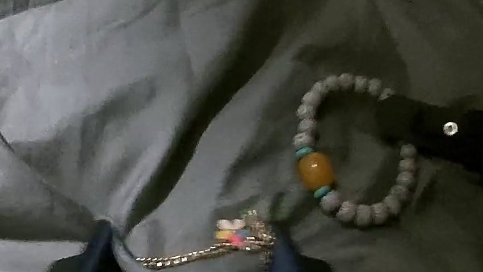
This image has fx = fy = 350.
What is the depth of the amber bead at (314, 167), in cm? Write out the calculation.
True size ≈ 1.4 cm
Edges: (311, 153), (320, 187)
Apparent size = √((320 − 311)² + (187 − 153)²) = 35 px
Distance from the camera = focal length × true size / apparent size = 350 × 1.4 / 35 = 14.0 cm
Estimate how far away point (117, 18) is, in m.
0.149
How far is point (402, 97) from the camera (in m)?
0.134
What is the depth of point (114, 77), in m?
0.134
